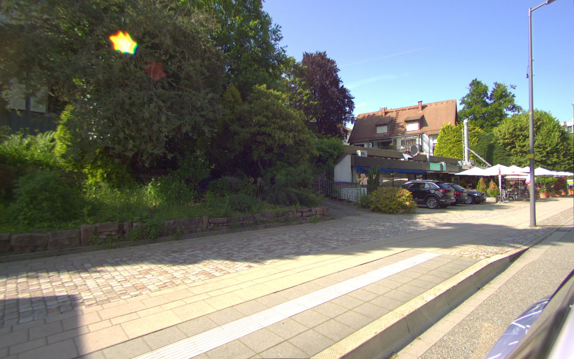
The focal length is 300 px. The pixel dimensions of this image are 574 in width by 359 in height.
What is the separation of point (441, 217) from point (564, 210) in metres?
8.19

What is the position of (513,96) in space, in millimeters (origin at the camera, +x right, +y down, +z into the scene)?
(48033, -16052, 62005)

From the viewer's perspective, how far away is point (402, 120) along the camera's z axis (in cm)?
5521

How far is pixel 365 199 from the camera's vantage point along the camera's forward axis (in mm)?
14032

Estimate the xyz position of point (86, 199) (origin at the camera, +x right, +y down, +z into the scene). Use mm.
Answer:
(-5023, 587, 7591)

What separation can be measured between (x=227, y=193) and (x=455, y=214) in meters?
9.78

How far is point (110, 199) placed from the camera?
7.28 m

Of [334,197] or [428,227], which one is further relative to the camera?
[334,197]

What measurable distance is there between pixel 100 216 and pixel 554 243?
417 inches

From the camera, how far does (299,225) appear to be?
9.36 metres

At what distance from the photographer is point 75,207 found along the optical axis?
6.74m

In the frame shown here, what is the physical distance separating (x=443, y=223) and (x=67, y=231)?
10435 mm

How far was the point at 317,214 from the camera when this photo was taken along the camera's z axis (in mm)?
10306

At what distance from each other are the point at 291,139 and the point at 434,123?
47699 mm

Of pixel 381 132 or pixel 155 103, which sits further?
pixel 381 132

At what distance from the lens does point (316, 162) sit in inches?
727

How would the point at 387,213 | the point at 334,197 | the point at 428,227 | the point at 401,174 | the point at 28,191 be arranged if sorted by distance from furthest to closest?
1. the point at 401,174
2. the point at 334,197
3. the point at 387,213
4. the point at 428,227
5. the point at 28,191

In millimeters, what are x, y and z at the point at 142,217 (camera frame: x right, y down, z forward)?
(-3328, 951, 7008)

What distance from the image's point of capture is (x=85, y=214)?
6990 millimetres

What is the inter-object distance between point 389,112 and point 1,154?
198ft

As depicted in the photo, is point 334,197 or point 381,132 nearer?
point 334,197

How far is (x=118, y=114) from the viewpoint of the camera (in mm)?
6796

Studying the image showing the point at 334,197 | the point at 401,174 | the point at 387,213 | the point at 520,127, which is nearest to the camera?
the point at 387,213
